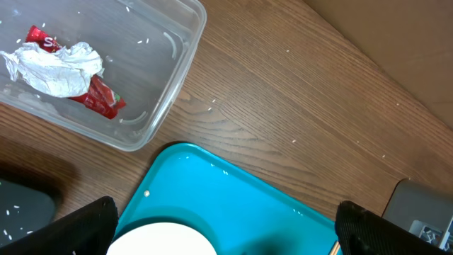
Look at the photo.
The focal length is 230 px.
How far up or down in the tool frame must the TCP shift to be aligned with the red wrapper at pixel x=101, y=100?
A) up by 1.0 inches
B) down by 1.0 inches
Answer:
B
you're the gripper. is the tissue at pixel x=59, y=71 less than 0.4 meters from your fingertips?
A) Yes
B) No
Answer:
A
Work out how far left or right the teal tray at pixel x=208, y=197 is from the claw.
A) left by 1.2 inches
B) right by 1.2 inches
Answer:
A
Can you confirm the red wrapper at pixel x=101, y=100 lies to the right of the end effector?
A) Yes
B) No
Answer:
B
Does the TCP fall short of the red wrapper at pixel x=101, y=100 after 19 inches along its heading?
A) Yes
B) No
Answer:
B
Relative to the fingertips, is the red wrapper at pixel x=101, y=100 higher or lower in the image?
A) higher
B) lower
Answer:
A
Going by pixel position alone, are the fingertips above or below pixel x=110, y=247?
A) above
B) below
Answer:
A
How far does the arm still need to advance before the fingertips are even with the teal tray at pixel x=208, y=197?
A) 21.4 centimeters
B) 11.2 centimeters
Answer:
A
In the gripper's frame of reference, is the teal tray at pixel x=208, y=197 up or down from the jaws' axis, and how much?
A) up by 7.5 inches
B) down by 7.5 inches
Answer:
B
